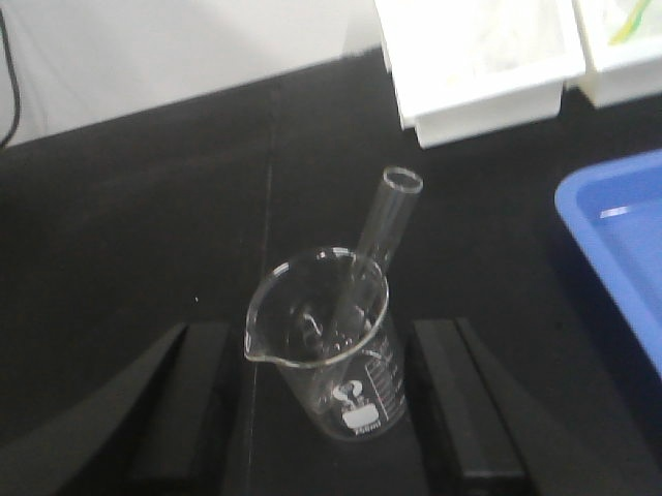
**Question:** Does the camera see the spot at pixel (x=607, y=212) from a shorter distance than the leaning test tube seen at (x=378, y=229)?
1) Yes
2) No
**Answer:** 2) No

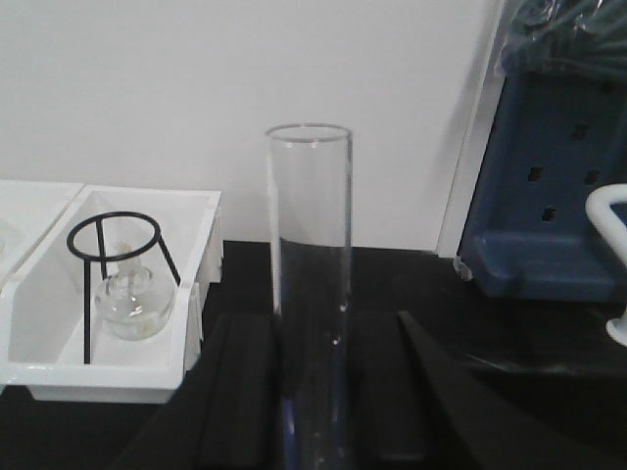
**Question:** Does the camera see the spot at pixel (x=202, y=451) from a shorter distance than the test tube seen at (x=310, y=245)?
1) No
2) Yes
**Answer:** 2) Yes

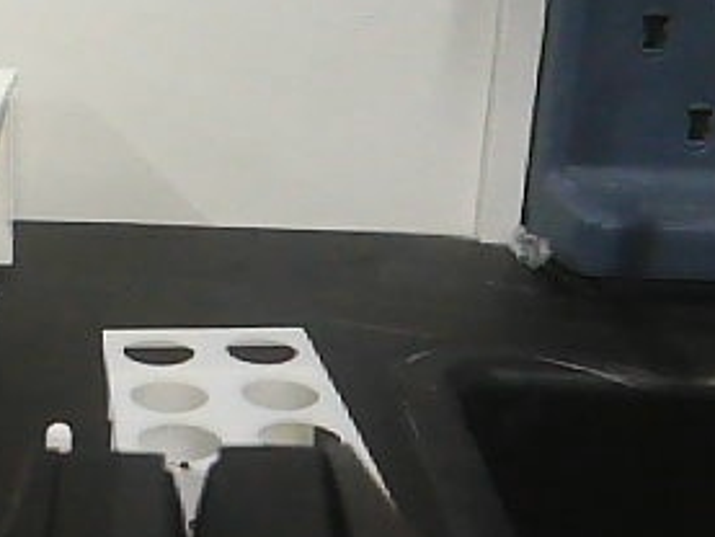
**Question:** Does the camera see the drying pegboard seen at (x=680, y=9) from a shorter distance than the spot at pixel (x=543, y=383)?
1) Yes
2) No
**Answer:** 2) No

